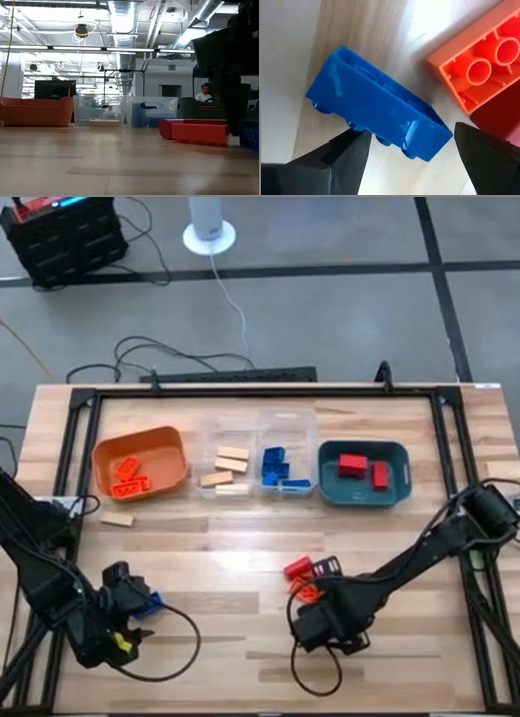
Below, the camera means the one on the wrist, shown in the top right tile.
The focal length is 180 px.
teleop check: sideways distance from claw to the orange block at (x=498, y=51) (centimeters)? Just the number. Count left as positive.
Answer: -4.1
